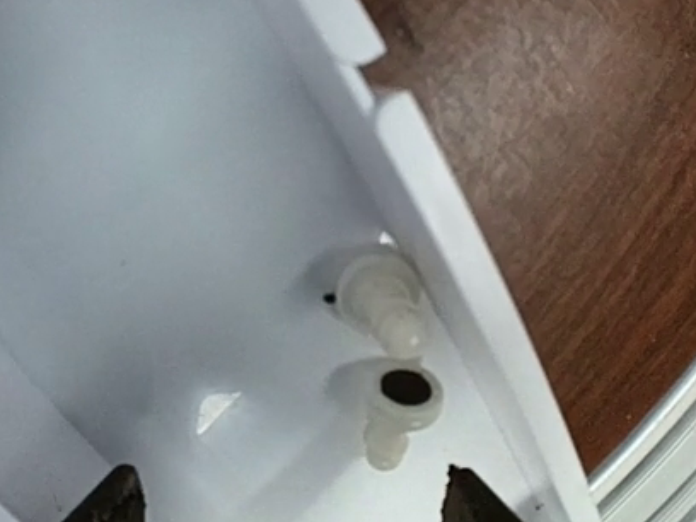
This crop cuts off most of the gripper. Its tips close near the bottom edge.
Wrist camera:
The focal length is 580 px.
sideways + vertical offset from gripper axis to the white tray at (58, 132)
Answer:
Left by 4.2 cm and up by 5.8 cm.
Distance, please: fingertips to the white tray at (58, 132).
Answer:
7.7 cm.
